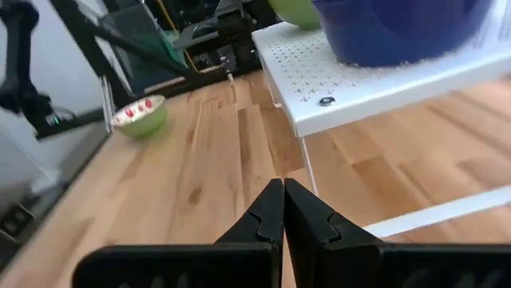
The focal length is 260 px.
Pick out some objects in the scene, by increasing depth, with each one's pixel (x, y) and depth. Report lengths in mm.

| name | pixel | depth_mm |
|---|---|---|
| blue bowl | [363, 33] | 157 |
| white metal shelf | [318, 93] | 168 |
| green bowl | [140, 119] | 491 |

